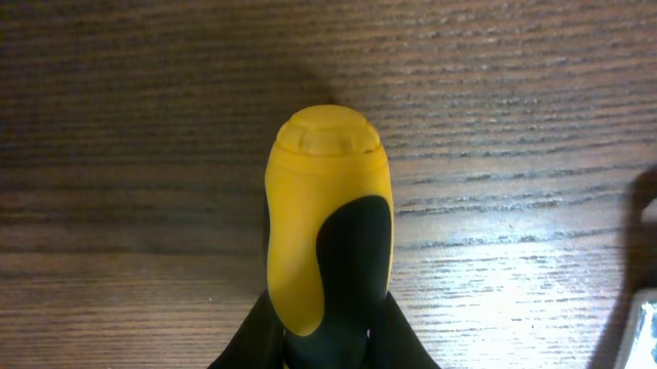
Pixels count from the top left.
[INFO] sensor-to-spot at <229, 221> distance: 0.097 m
[INFO] the spot at <102, 115> depth from viewpoint: 0.091 m
[INFO] the spot at <112, 104> depth from viewpoint: 0.089 m
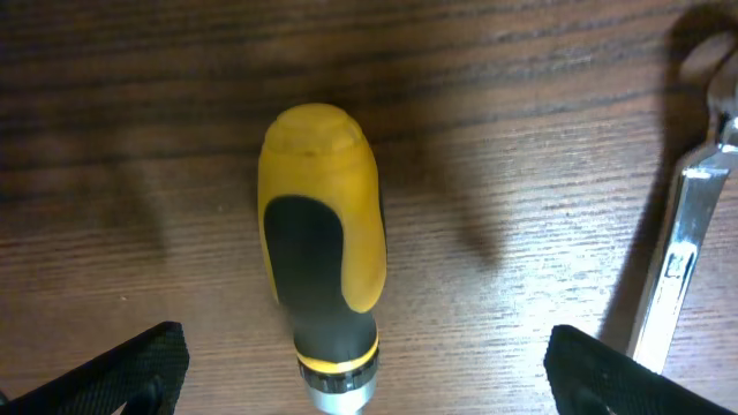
[INFO] sensor-to-spot at <554, 83> distance: 0.094 m
[INFO] the spot at <494, 233> depth from viewpoint: 0.110 m
[INFO] the spot at <717, 318> depth from viewpoint: 0.117 m
